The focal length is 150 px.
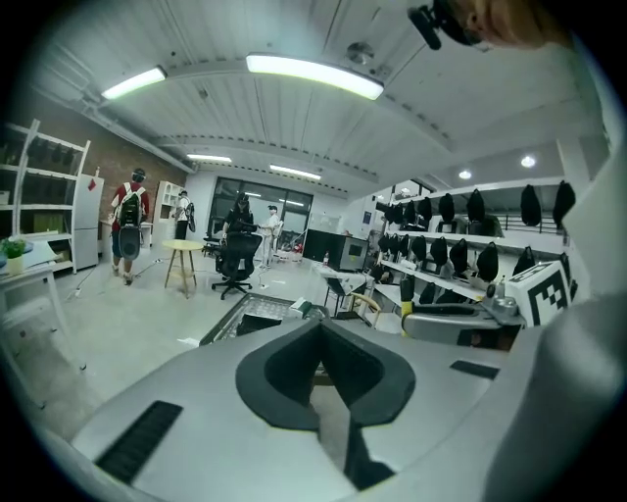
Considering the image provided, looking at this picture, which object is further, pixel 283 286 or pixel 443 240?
pixel 283 286

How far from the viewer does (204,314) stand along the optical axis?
1.44 meters

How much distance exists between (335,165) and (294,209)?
234.4 centimetres

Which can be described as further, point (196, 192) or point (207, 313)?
point (196, 192)

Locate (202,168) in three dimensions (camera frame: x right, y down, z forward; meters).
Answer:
(-3.900, -2.759, 3.968)

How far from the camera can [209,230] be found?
4.51 meters

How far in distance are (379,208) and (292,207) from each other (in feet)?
11.06

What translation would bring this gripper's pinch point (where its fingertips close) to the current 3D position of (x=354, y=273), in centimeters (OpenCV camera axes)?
(51.7, 28.7, 187.0)

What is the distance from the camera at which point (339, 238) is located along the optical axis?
189.6cm

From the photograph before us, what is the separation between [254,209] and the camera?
4.76 m

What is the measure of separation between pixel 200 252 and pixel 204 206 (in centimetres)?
169.1

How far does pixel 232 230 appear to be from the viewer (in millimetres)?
1895

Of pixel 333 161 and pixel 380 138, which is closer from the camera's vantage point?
pixel 380 138

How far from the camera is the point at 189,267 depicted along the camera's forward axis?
2.57m

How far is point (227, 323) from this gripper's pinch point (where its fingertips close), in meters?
0.82

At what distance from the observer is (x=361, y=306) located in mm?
2055

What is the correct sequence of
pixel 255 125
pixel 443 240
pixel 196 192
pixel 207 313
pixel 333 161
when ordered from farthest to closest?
pixel 196 192 → pixel 333 161 → pixel 255 125 → pixel 207 313 → pixel 443 240

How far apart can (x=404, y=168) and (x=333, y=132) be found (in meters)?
1.56

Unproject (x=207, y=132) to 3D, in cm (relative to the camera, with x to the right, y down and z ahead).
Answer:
(-228.7, -243.4, 220.8)

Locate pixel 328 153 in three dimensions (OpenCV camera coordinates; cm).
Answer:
(26.5, -198.3, 277.0)

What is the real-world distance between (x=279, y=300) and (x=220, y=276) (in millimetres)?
2280

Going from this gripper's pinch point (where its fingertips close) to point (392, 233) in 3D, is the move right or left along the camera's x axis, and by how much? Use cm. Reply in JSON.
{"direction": "right", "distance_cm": 100.6}

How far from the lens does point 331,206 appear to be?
16.545ft

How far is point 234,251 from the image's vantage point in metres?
1.86

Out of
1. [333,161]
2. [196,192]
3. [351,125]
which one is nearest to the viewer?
[351,125]

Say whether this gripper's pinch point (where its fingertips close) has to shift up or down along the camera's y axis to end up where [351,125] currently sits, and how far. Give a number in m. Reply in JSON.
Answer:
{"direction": "up", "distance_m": 1.904}

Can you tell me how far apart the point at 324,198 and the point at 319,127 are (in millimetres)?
2987
